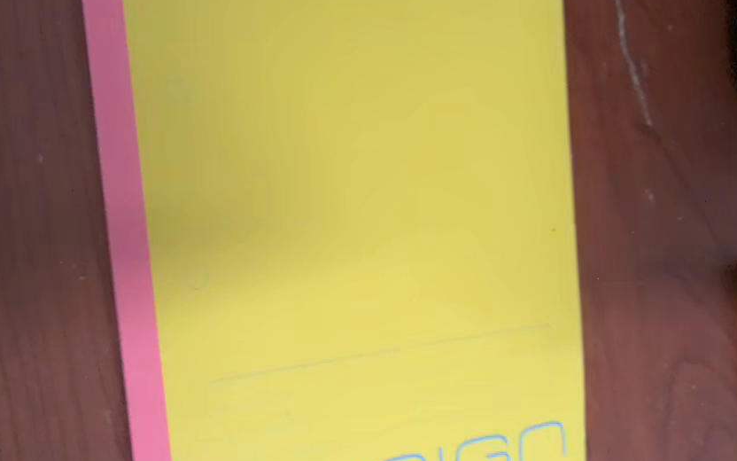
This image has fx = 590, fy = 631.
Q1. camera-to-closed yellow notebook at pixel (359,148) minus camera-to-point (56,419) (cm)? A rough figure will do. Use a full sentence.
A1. Depth-wise, the closed yellow notebook at pixel (359,148) exceeds point (56,419) by 4 cm.

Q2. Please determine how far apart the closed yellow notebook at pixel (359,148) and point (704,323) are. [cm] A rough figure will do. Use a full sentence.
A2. The real-world distance between the closed yellow notebook at pixel (359,148) and point (704,323) is approximately 16 cm.

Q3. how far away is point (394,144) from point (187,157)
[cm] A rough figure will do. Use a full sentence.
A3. The distance separating point (187,157) and point (394,144) is roughly 6 cm.

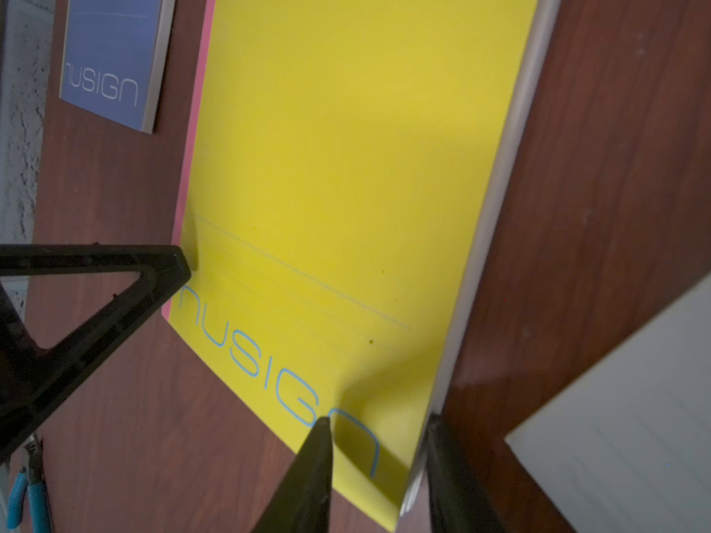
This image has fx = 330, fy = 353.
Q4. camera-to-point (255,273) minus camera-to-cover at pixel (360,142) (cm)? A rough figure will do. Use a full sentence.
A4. Depth-wise, point (255,273) exceeds the cover at pixel (360,142) by 3 cm.

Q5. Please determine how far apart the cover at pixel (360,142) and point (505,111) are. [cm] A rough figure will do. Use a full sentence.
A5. The real-world distance between the cover at pixel (360,142) and point (505,111) is approximately 4 cm.

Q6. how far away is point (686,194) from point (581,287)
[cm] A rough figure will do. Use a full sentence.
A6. The distance separating point (581,287) and point (686,194) is roughly 3 cm.

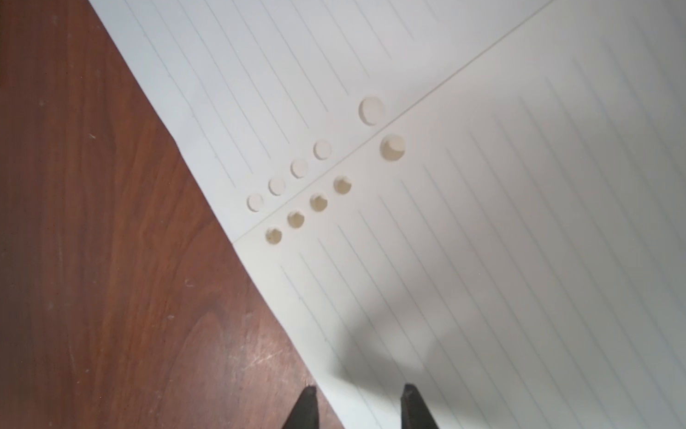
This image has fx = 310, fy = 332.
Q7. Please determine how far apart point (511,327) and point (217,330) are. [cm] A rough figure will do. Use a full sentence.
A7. The real-world distance between point (511,327) and point (217,330) is approximately 11 cm.

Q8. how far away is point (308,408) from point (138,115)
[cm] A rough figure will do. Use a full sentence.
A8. The distance separating point (138,115) and point (308,408) is roughly 11 cm.

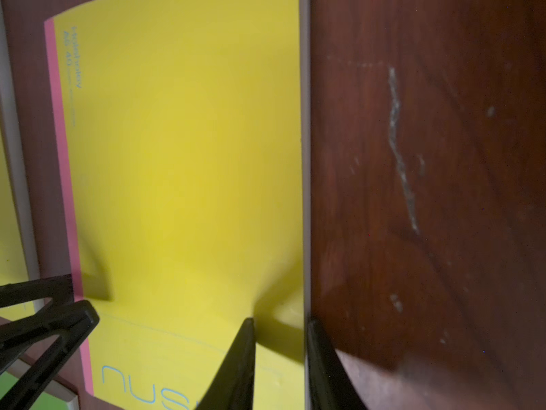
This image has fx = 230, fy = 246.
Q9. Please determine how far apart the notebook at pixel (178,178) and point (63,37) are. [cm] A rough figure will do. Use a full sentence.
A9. The real-world distance between the notebook at pixel (178,178) and point (63,37) is approximately 10 cm.

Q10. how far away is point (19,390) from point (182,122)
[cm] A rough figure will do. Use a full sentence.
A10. The distance separating point (182,122) and point (19,390) is roughly 16 cm.

